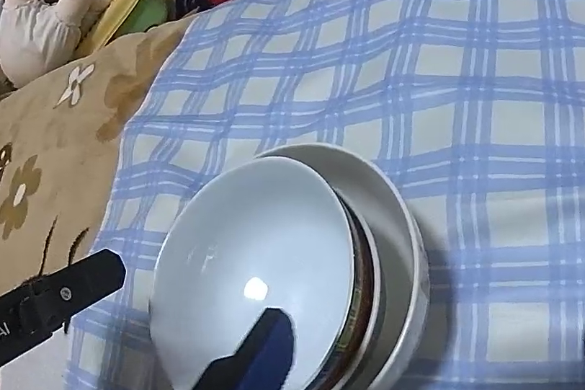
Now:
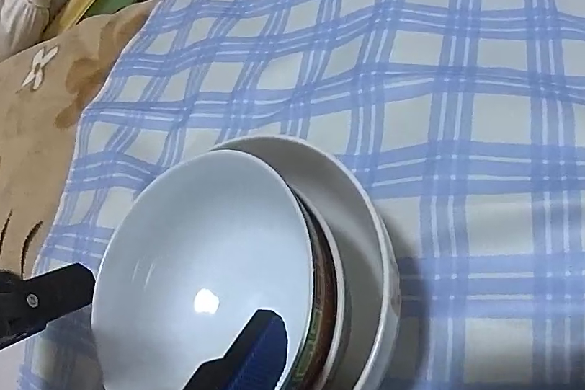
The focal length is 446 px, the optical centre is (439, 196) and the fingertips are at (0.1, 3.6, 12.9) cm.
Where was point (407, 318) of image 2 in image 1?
[436, 304]
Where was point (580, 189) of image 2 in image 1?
out of view
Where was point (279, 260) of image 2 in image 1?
[321, 253]
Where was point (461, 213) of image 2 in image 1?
[483, 209]
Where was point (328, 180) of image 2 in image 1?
[364, 182]
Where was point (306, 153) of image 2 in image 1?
[344, 158]
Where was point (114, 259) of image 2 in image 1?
[168, 259]
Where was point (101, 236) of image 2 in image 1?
[150, 239]
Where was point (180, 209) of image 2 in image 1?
[229, 212]
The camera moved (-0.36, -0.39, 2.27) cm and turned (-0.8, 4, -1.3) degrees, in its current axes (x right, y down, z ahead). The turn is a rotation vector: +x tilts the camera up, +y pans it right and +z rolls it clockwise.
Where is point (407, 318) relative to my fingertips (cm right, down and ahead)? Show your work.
Match in image 1: (436, 304)
Lens distortion: small
Without the rotation = (436, 304) rotated by (0.8, -4, 1.3) degrees = (402, 297)
Shift in y = 297 - 318 = -21 px
Pixels from centre = 297 - 196 = 101 px
Depth = (focal length * move down - pixels from centre * move ahead) / shift = (446 * (-0.39) - 101 * 2.27) / (-21) = (-173.94 - 229.27) / (-21) = -403.21 / (-21) = 19.2 cm
Right of the camera = (x - centre x) * depth / focal length = (407 - 439) * 19.2 / 446 = -1.4 cm
Down from the camera = (y - centre y) * depth / focal length = (318 - 196) * 19.2 / 446 = 5.3 cm
From the fingertips = (right, down, depth) - fingertips = (-1.4, 5.3, 19.2) - (0.1, 3.6, 12.9) = (-1.5, 1.7, 6.3) cm
Between the fingers? no
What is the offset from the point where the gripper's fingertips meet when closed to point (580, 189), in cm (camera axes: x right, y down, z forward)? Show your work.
Match in image 1: out of view, so can't triangulate
Estimated depth ≈ 19.0 cm
Right of the camera ≈ 6.2 cm
Down from the camera ≈ -0.3 cm
From the fingertips = (right, down, depth) - fingertips = (6.2, -0.3, 19.0) - (0.1, 3.6, 12.9) = (6.1, -3.9, 6.1) cm
Between the fingers? no
